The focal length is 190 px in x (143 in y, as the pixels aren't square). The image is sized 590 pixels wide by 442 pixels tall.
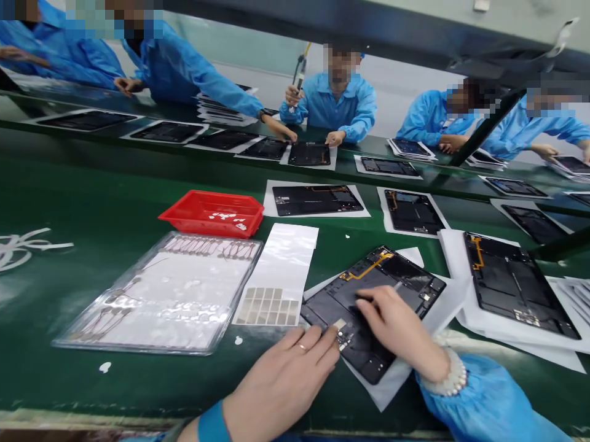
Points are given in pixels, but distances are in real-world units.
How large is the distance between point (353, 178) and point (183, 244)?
58.1 centimetres

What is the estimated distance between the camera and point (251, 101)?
80.8cm

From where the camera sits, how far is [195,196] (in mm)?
436

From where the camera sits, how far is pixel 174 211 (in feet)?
1.307

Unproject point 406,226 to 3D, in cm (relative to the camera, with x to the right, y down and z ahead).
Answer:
(30.1, 2.2, 46.9)

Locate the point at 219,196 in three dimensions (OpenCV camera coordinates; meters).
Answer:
(-0.151, -0.067, 0.438)

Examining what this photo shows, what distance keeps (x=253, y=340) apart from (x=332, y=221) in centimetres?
32.6

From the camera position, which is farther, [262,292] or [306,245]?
[306,245]

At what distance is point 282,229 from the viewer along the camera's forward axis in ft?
1.359

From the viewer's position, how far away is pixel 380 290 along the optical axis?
270 mm

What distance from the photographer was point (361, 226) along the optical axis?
463 millimetres

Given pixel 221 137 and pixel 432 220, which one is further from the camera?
pixel 221 137

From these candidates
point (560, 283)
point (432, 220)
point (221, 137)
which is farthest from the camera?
point (221, 137)

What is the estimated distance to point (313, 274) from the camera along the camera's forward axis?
1.170ft

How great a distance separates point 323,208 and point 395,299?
1.118 feet

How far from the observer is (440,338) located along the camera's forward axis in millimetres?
263

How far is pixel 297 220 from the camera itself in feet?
1.556

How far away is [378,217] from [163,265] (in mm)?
470

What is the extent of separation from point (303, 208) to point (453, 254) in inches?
15.24

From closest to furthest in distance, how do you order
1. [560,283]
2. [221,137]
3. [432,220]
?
[560,283], [432,220], [221,137]

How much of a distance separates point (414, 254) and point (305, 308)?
0.258 m

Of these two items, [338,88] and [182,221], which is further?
[338,88]

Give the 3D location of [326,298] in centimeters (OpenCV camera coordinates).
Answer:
(5.3, 17.3, 31.8)
